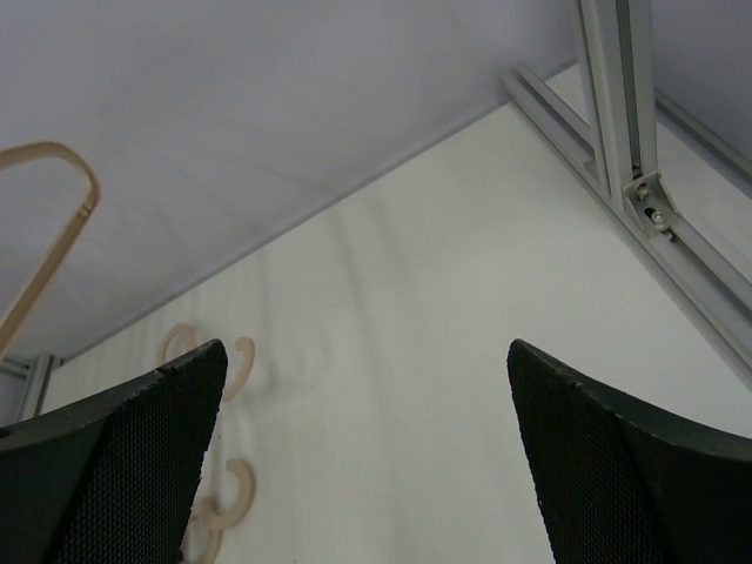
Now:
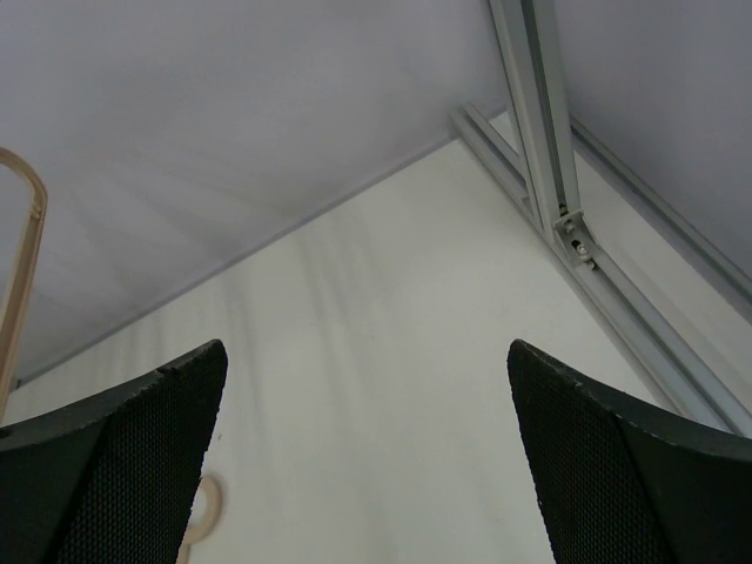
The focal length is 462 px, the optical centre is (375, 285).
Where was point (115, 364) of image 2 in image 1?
[149, 345]
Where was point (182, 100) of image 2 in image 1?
[212, 65]
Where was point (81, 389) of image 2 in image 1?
[116, 369]
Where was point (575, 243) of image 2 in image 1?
[649, 211]
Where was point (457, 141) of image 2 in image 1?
[508, 106]
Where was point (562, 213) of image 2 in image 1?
[635, 176]
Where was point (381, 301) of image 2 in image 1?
[423, 279]
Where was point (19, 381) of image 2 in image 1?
[61, 359]
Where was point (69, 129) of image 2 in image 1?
[98, 98]
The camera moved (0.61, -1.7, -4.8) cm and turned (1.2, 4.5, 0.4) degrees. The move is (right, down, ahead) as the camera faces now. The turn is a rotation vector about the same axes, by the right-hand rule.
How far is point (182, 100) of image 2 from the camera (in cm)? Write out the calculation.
Match in image 1: (212, 65)
Lens distortion: small
Without the rotation = (212, 65) rotated by (-1.2, -4.5, -0.4) degrees = (170, 71)
Shift in y = 71 - 100 = -29 px
Pixels from centre = 71 - 285 = -214 px
Depth = (focal length * move down - pixels from centre * move ahead) / shift = (462 * (-1.7) - (-214) * (-4.8)) / (-29) = (-785.4 - 1027.2) / (-29) = -1812.6 / (-29) = 62.5 cm
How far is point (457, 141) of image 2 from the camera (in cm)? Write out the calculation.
Match in image 1: (508, 106)
Lens distortion: small
Without the rotation = (508, 106) rotated by (-1.2, -4.5, -0.4) degrees = (467, 120)
Shift in y = 120 - 141 = -21 px
Pixels from centre = 120 - 285 = -165 px
Depth = (focal length * move down - pixels from centre * move ahead) / shift = (462 * (-1.7) - (-165) * (-4.8)) / (-21) = (-785.4 - 792) / (-21) = -1577.4 / (-21) = 75.1 cm
